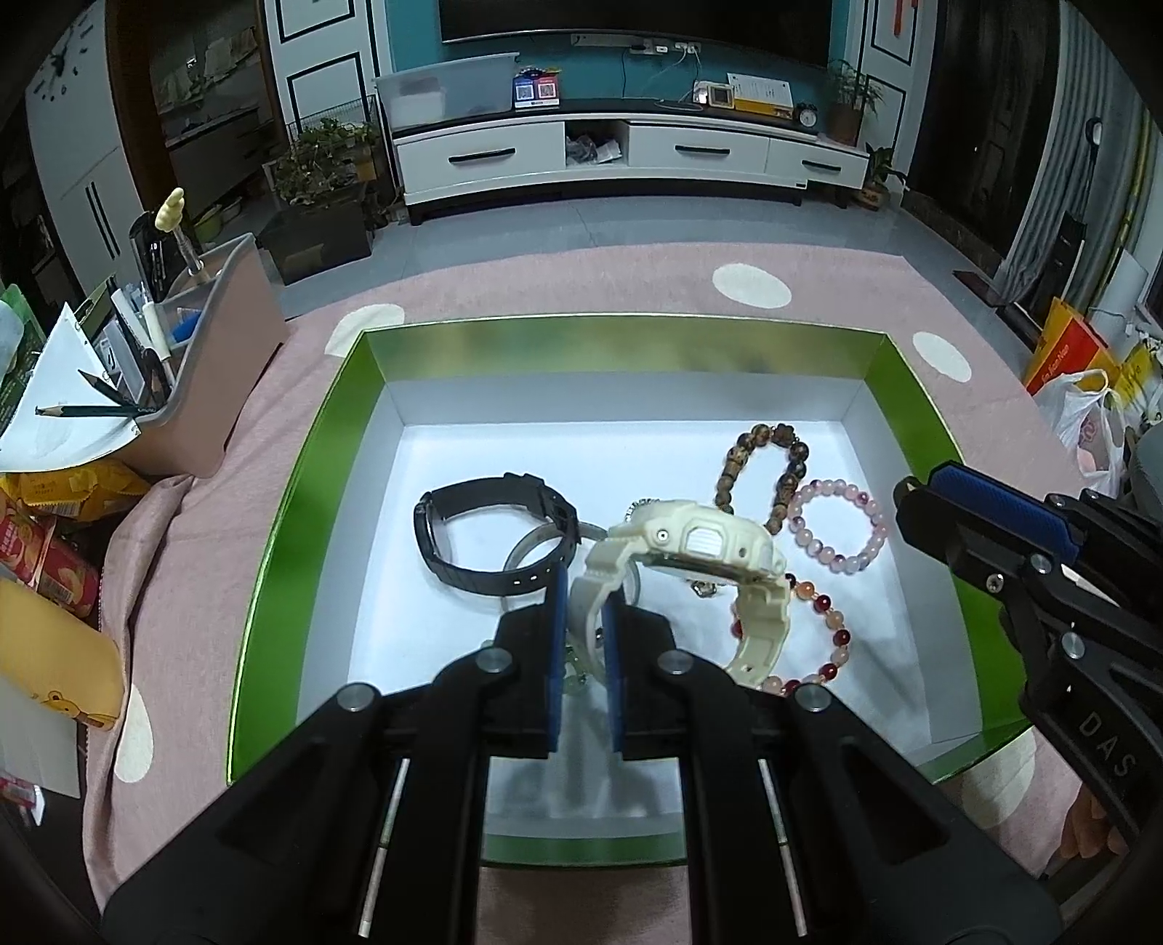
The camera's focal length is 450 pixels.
**Question:** To get the cream watch located at [684, 539] sharp after focusing on the black watch located at [527, 493], would the focus have to move closer in?
**Answer:** Yes.

**Question:** Should the photographer's focus distance for the cream watch located at [684, 539] be set nearer or farther compared with that for the black watch located at [527, 493]?
**Answer:** Nearer.

